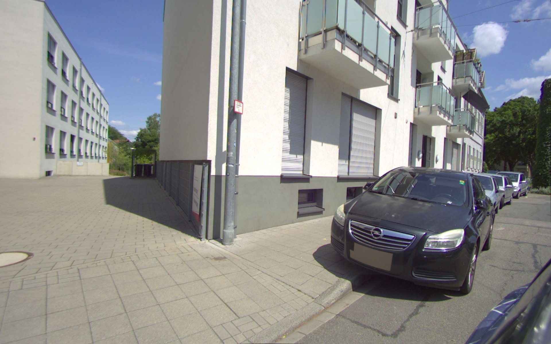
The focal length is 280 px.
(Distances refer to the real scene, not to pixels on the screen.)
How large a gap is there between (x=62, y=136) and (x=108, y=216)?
22.4 metres

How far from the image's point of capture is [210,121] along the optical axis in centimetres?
494

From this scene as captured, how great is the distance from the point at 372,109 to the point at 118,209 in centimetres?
865

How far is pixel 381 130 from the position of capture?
10.3 meters

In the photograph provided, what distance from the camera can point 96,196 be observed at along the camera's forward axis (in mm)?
10634

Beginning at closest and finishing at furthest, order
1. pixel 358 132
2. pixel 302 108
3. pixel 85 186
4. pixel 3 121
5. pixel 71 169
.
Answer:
pixel 302 108
pixel 358 132
pixel 85 186
pixel 3 121
pixel 71 169

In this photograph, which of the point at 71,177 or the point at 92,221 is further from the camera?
the point at 71,177

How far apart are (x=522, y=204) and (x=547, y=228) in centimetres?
779

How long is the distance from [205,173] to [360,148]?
6.21 metres

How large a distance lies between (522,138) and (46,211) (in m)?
50.5

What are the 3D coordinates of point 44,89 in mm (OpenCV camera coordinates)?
(-14801, -4973, 18547)

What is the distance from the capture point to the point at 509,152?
51.3m

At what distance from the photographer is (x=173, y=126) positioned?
10.7 metres

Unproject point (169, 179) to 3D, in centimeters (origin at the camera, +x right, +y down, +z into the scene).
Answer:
(-395, 39, 1101)

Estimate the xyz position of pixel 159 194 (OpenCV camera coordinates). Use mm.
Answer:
(-4622, 1017, 11730)

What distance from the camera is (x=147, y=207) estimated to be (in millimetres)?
8247

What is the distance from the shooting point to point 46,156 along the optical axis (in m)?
19.3

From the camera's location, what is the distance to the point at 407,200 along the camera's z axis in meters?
4.04

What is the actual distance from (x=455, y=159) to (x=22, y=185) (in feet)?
85.5

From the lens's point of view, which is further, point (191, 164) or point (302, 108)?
point (302, 108)

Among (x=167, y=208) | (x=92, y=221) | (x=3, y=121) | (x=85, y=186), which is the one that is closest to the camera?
(x=92, y=221)

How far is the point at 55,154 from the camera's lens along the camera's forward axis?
844 inches
